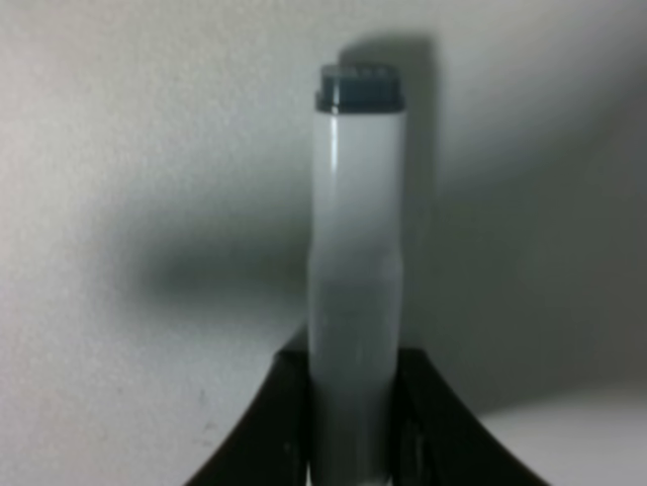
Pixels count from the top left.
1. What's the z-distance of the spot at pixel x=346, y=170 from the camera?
approx. 0.092 m
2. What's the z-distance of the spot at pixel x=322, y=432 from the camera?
approx. 0.103 m
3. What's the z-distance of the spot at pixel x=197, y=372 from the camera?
approx. 0.122 m
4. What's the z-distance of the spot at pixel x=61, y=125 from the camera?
approx. 0.103 m
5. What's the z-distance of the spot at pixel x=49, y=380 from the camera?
approx. 0.124 m
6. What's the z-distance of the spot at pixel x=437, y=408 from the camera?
approx. 0.088 m
